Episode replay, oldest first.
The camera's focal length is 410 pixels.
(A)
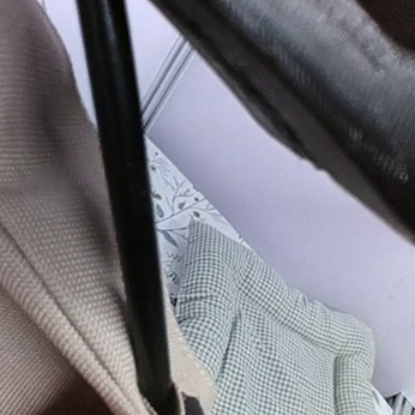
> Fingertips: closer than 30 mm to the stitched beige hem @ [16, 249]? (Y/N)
N
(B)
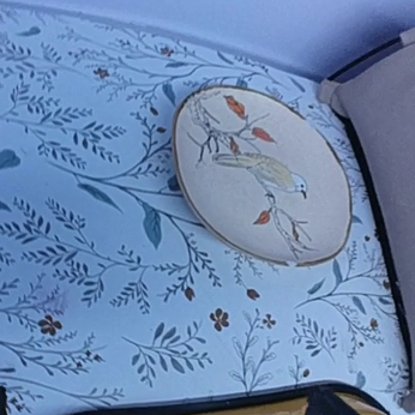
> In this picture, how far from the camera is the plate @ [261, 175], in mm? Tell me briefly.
Around 376 mm.
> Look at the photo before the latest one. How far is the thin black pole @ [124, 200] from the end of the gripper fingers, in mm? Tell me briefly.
61 mm in a straight line.
